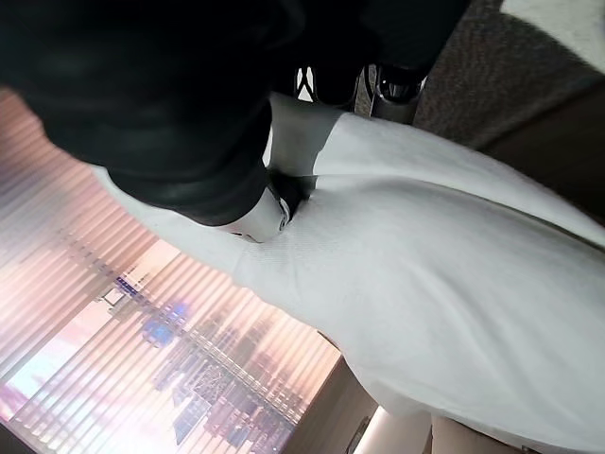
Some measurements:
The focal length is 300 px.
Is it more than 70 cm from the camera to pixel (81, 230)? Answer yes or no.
yes
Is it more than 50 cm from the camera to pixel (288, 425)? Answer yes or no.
yes
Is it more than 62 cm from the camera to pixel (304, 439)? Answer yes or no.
yes
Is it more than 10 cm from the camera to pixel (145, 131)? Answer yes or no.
no
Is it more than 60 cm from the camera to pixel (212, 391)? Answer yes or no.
yes
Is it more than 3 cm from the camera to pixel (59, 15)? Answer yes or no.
yes
